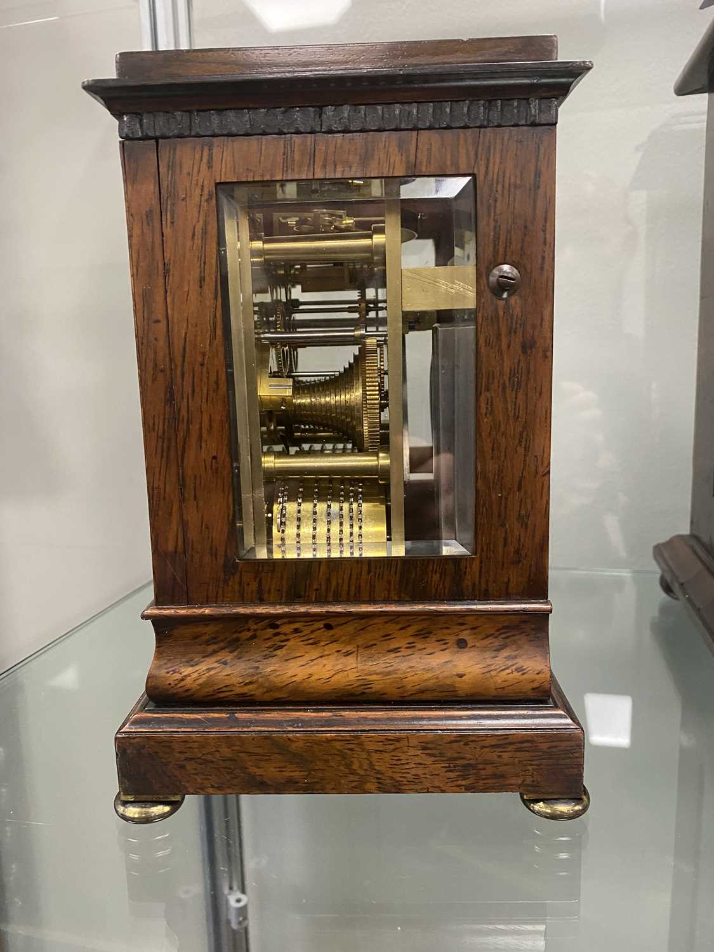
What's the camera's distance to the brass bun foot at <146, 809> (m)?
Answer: 0.347 metres
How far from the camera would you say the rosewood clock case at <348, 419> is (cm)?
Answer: 36.3 centimetres
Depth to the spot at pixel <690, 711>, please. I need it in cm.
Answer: 40.9 centimetres
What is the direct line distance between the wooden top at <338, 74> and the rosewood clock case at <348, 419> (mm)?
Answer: 101 millimetres
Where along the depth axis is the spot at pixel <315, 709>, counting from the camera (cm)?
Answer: 34.8 centimetres
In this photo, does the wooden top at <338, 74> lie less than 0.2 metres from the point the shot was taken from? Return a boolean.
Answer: False
